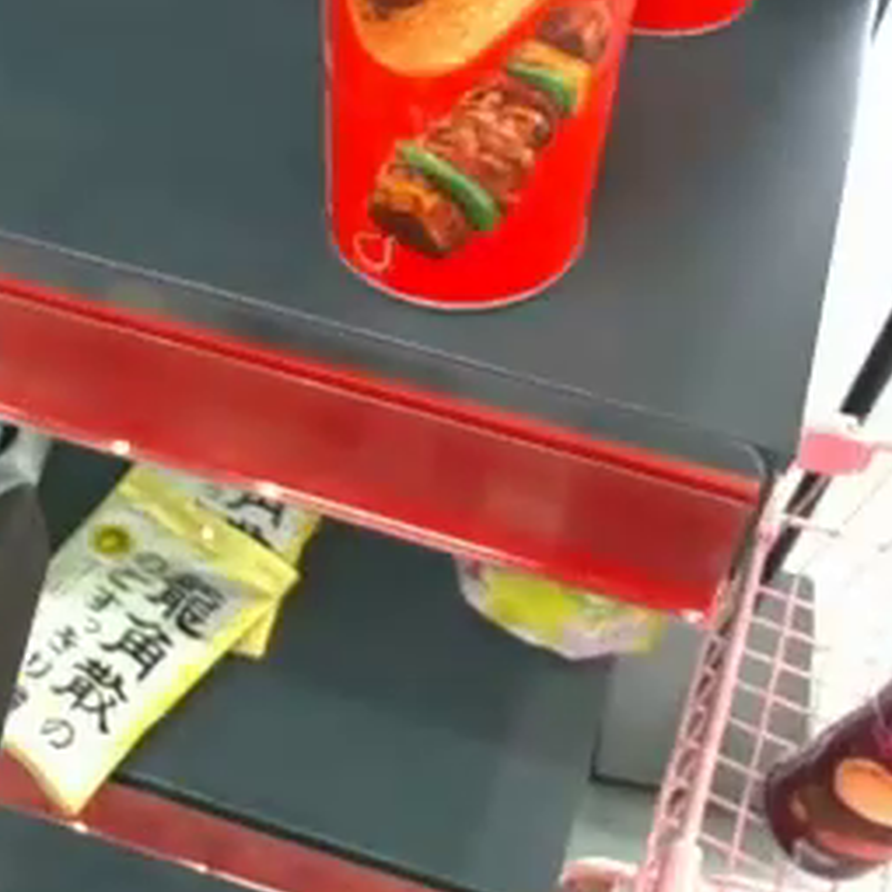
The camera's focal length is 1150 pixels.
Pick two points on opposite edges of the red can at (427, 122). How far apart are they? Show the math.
Real span ≈ 5.9 cm
Edge pixels: (330, 122), (606, 122)
Apparent span = 606 − 330 = 276 px
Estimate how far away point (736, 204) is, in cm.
29.7
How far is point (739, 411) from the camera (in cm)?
26.1
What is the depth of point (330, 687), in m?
0.68
